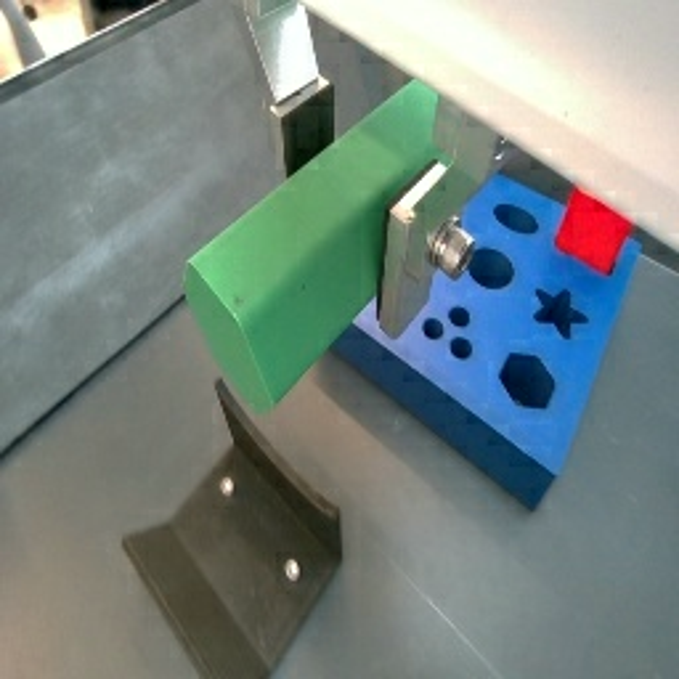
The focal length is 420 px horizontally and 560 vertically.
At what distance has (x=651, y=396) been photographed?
1.225ft

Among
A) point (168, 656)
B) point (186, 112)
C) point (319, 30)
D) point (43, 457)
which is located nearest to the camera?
point (168, 656)

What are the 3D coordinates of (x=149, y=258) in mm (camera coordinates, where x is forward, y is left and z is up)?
(435, 192, 64)

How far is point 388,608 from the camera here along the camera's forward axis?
0.298 meters

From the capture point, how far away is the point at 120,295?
0.418 meters

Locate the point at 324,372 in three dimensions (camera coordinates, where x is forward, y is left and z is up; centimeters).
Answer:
(40.1, 0.7, -2.4)

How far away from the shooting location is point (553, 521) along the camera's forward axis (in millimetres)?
323

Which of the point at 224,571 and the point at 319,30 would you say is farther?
the point at 319,30

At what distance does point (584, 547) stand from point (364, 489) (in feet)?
0.560

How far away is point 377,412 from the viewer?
0.377 meters

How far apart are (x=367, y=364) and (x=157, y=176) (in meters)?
0.274

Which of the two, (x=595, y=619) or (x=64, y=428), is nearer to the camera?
(x=595, y=619)

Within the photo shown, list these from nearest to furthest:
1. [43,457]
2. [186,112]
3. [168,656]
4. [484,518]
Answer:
[168,656], [484,518], [43,457], [186,112]

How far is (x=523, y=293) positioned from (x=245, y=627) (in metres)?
0.309

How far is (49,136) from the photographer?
39.9cm

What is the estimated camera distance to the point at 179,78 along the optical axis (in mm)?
464

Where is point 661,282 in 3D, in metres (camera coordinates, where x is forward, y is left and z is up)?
(0.439, -0.353, 0.046)

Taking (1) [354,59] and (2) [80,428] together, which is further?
(1) [354,59]

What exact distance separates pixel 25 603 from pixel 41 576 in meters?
0.015

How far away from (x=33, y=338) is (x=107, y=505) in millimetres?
143

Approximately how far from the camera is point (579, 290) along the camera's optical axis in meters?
0.372

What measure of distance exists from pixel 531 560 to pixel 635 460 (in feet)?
0.395

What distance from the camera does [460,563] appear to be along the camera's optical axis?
0.311 meters
